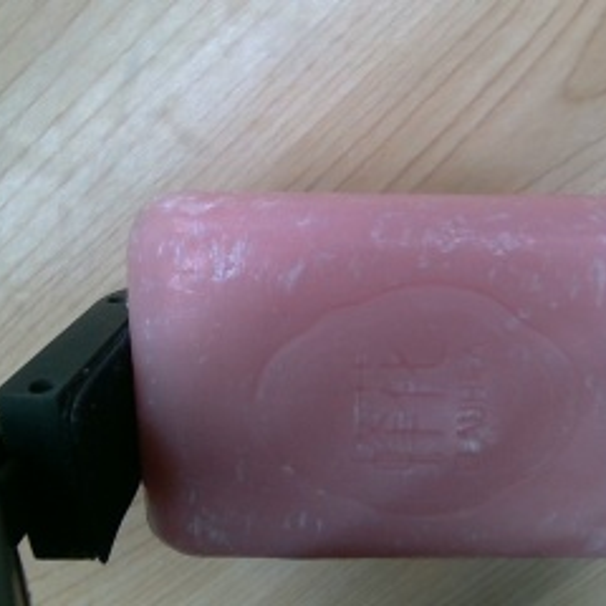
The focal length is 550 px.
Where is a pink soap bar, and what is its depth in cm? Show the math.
Pixel: (412, 354)
Opposite edges: (417, 198), (417, 554)
Apparent size = 554 - 198 = 356 px
Real size ~ 4.6 cm
Depth = focal length * real size / apparent size = 550 * 4.6 / 356 = 7.1 cm
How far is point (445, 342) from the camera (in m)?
0.065
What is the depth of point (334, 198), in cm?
6.5
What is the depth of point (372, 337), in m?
0.065
